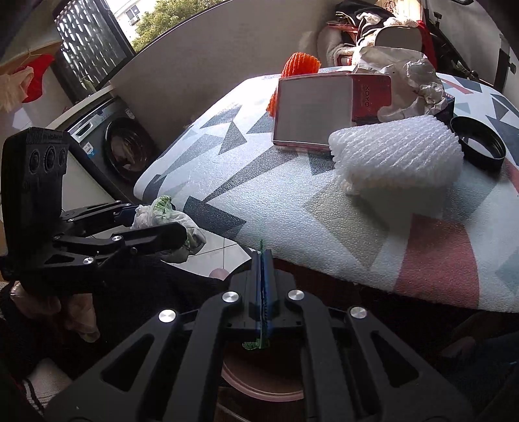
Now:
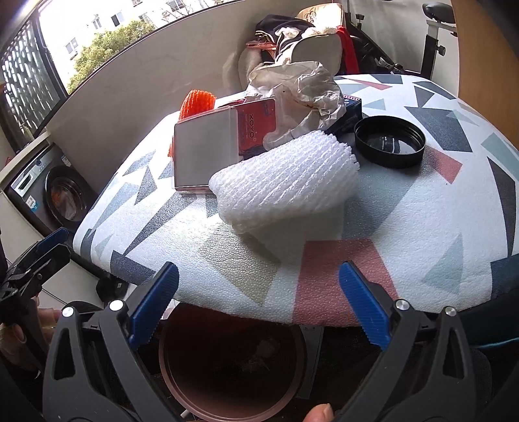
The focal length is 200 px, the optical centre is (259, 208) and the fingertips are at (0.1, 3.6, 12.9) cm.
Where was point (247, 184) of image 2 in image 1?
[379, 145]
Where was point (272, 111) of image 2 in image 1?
[387, 87]
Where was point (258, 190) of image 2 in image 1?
[390, 153]
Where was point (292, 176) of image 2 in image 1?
[418, 148]
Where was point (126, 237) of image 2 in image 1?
[207, 185]
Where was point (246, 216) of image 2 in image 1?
[373, 175]
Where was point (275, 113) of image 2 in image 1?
[390, 89]
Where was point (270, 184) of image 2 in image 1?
[400, 150]
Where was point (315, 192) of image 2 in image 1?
[434, 167]
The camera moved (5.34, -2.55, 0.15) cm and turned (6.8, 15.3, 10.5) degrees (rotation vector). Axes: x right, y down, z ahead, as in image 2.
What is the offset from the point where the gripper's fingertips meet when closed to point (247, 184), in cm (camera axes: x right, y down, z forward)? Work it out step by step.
Same point in image 1: (379, 145)
Lens distortion: too large to triangulate
Depth by eye ≈ 15.0 cm
Right of the camera = (x - centre x) * depth / focal length = (247 - 259) * 15.0 / 200 = -0.9 cm
Down from the camera = (y - centre y) * depth / focal length = (184 - 208) * 15.0 / 200 = -1.8 cm
From the fingertips = (right, down, depth) - fingertips = (-0.9, -1.8, 15.0) - (0.1, 3.6, 12.9) = (-1.0, -5.4, 2.1) cm
Would closing now pinch that exact spot? no
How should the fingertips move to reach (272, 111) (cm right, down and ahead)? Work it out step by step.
Same point in image 1: (387, 87)
Lens distortion: too large to triangulate
Depth by eye ≈ 19.3 cm
Right of the camera ≈ 1.3 cm
Down from the camera ≈ -10.2 cm
From the fingertips = (right, down, depth) - fingertips = (1.3, -10.2, 19.3) - (0.1, 3.6, 12.9) = (1.2, -13.8, 6.4) cm
Would closing now pinch that exact spot? no
